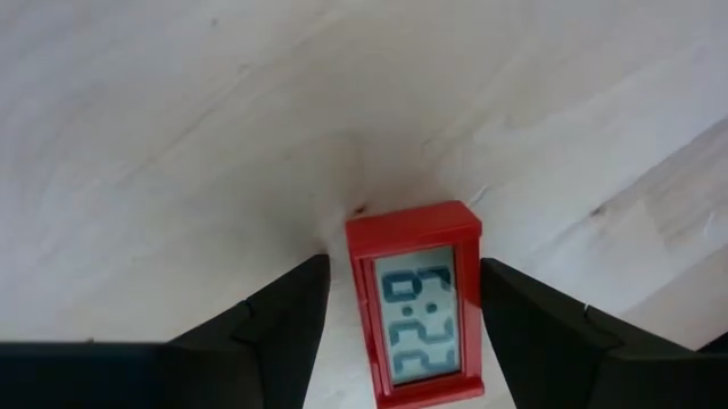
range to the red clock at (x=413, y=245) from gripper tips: 0.02m
